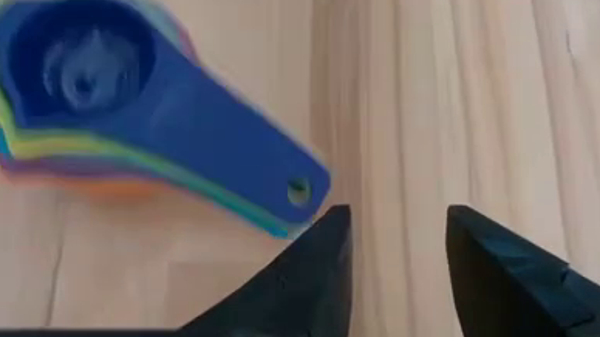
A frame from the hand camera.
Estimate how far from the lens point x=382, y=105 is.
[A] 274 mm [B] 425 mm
A
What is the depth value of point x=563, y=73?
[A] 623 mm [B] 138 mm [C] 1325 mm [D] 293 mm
D
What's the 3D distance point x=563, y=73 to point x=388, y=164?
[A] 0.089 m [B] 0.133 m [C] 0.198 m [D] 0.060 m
B
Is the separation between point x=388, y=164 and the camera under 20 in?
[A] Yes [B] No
A
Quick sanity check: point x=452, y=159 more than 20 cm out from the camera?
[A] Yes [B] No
A
